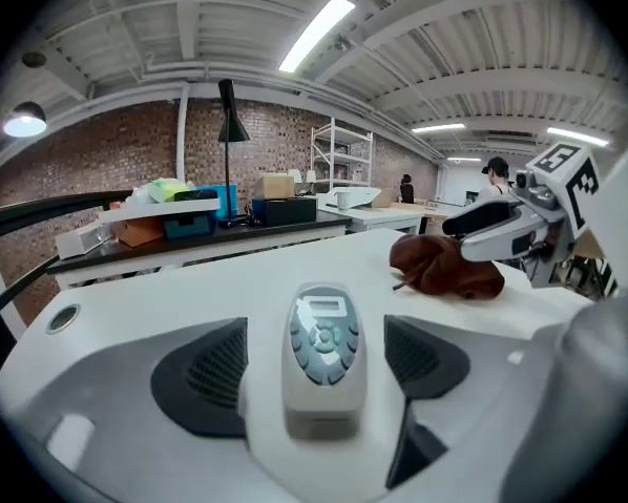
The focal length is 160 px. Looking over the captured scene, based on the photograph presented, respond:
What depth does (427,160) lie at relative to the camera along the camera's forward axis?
4668 mm

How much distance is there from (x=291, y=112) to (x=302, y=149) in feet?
2.285

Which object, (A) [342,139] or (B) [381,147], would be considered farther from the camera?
(B) [381,147]

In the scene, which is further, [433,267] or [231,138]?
[231,138]

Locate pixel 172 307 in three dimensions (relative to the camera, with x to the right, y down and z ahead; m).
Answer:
(-0.161, 0.066, 0.143)

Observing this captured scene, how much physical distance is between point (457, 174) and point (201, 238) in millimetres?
7089

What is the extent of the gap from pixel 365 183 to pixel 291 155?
4.822ft

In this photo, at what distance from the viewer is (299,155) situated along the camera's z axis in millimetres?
2534

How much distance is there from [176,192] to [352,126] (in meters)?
3.789

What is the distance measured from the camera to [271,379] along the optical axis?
0.301ft

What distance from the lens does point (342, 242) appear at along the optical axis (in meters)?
0.356

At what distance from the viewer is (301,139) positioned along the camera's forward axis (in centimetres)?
243.4

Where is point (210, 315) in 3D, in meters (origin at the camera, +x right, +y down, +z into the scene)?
(-0.107, 0.068, 0.143)

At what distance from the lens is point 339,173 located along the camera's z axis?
9.439 ft

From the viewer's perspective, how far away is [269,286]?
0.646ft

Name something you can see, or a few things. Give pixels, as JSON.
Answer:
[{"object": "remote control", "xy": [321, 339]}]

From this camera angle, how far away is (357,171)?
2712 millimetres

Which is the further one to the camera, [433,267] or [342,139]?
[342,139]
